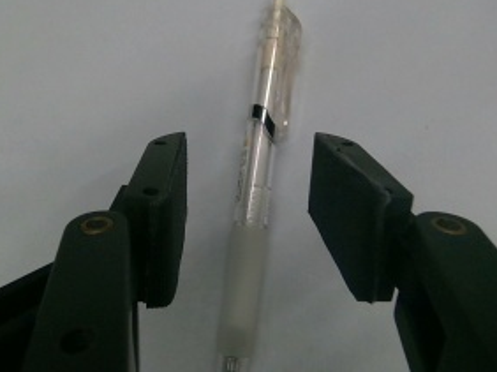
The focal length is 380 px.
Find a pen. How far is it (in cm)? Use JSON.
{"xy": [279, 32], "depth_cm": 15.0}
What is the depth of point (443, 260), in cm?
6.1
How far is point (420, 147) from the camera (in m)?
0.140
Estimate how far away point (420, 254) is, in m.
0.064
